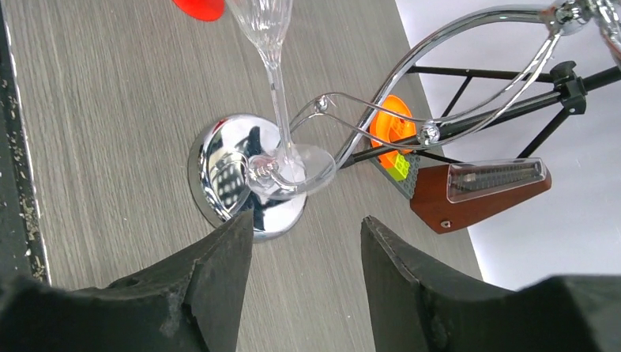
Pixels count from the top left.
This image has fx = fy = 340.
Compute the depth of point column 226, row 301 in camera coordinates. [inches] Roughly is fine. 4in
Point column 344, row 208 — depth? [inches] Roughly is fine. 19in
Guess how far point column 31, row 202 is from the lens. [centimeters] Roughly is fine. 25cm
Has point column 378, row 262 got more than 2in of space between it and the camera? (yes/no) yes
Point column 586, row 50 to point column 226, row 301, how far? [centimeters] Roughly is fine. 75cm
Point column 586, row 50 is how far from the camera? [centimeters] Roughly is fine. 59cm
